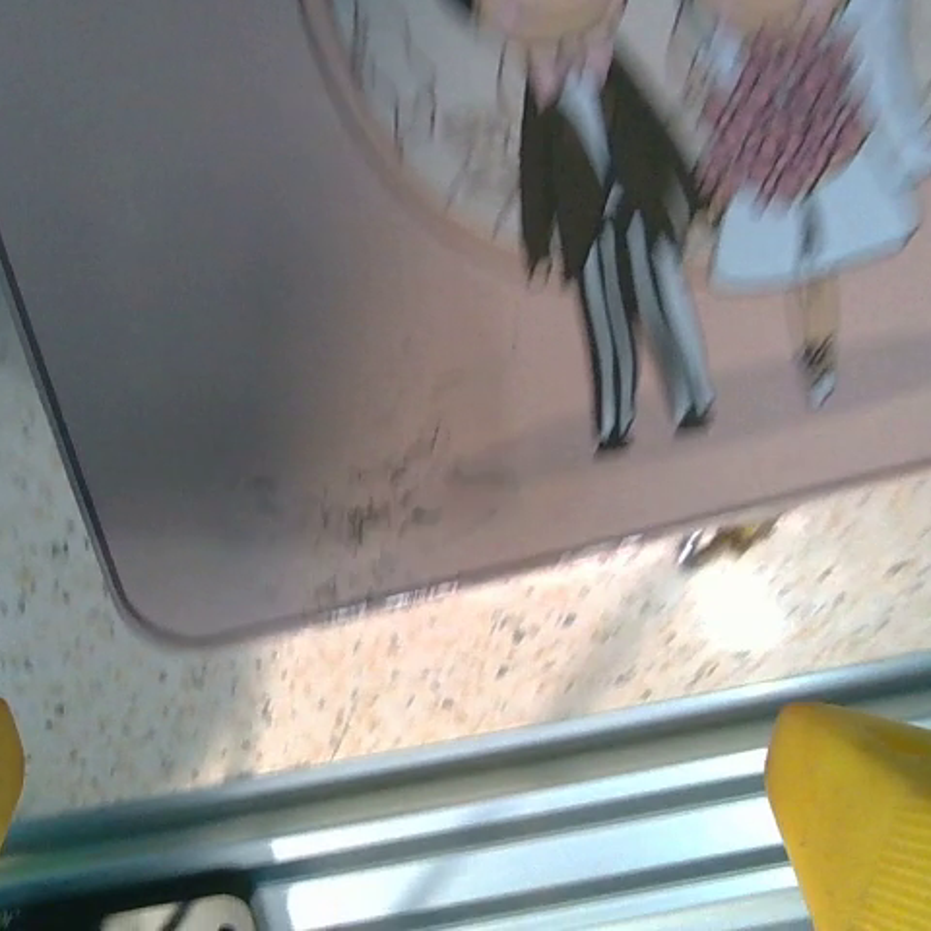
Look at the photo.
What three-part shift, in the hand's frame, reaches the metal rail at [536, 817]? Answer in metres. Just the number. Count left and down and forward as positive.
-0.049, 0.148, 0.105
